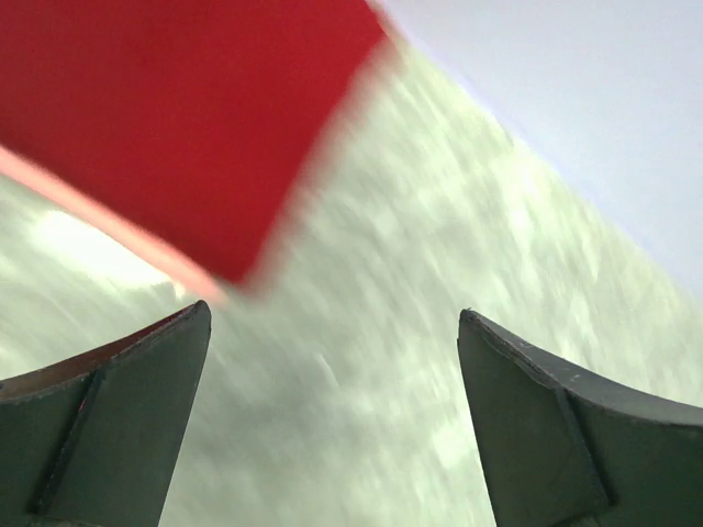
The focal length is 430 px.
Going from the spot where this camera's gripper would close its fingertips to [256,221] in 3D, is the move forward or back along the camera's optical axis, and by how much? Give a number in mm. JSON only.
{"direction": "forward", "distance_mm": 145}

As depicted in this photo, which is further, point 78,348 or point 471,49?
point 471,49

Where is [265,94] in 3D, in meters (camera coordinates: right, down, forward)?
(-0.058, -0.118, 0.295)

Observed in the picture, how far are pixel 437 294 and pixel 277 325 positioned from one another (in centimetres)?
14.0

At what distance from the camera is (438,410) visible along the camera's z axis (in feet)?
1.170

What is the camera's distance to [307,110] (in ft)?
1.034

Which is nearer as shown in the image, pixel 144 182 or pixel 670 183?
pixel 144 182

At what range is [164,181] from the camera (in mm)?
255

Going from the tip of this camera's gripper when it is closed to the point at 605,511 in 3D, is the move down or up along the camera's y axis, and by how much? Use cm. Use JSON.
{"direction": "down", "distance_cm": 2.1}

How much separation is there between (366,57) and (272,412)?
0.282 metres

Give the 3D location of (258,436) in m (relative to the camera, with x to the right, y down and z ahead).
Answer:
(-0.063, 0.117, 0.294)

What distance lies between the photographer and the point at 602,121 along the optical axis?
0.358 metres

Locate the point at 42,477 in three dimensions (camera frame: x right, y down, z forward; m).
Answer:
(-0.050, 0.035, 0.070)

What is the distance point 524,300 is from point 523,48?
0.217 metres

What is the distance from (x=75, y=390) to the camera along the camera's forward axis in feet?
0.254

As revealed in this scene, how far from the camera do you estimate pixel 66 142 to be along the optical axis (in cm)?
23.3

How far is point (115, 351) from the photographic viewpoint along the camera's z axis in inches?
3.86

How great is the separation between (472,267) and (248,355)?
207 mm

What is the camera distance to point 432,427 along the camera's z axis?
35.2cm

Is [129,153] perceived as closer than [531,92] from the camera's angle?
Yes

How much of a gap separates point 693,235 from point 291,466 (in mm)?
441

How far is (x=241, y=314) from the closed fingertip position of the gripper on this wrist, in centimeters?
16.1

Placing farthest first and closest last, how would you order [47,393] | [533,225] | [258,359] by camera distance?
[533,225] > [258,359] > [47,393]

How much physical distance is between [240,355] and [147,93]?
0.569 feet

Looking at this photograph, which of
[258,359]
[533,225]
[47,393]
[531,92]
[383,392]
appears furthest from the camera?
[533,225]

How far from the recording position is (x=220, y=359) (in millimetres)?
287

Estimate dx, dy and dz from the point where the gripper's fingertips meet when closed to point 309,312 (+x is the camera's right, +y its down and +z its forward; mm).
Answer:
(-24, 16, 166)
